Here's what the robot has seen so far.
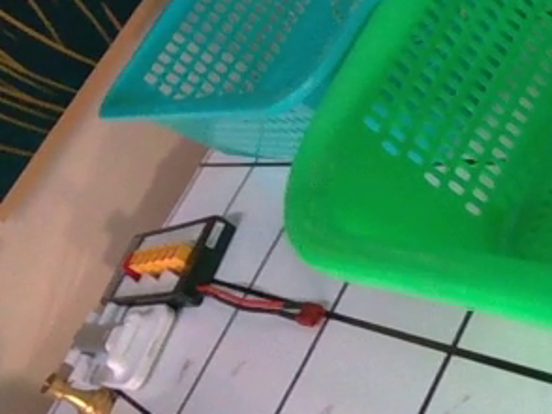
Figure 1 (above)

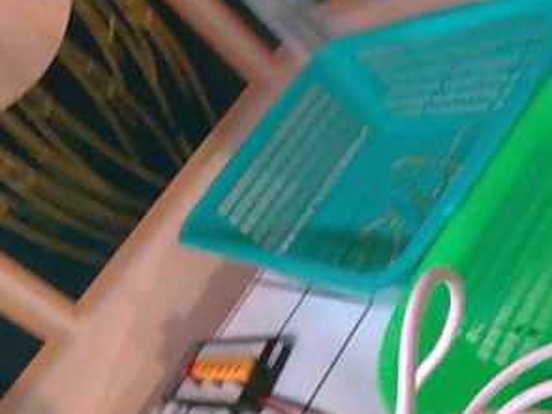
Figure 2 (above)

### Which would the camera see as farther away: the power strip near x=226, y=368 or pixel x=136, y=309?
Pixel x=136, y=309.

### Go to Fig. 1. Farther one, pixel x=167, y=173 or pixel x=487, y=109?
Pixel x=167, y=173.

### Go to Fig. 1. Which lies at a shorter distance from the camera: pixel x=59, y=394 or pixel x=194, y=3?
Pixel x=59, y=394.

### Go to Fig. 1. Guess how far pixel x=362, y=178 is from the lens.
30.1 cm.

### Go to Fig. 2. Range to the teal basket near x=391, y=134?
75.7 cm.

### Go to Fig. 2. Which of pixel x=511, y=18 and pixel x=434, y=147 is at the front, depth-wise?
Pixel x=511, y=18.

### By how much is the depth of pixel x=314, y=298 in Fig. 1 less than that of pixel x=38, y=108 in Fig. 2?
33.6 cm.

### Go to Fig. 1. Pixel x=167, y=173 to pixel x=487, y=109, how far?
47.6 cm.

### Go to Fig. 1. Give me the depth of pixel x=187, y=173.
75.4 cm.

